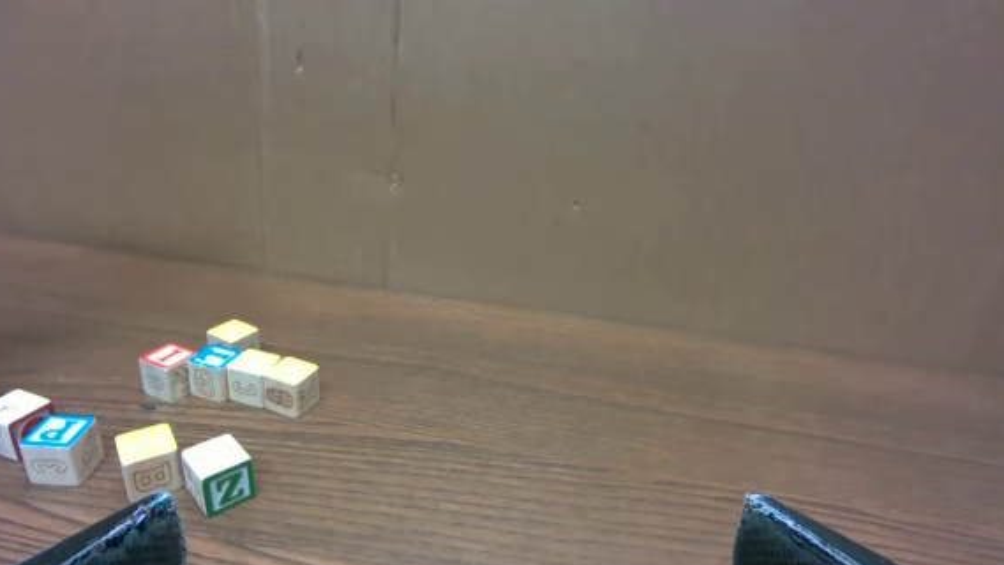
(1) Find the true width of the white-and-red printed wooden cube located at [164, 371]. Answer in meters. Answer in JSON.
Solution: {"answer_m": 0.034}
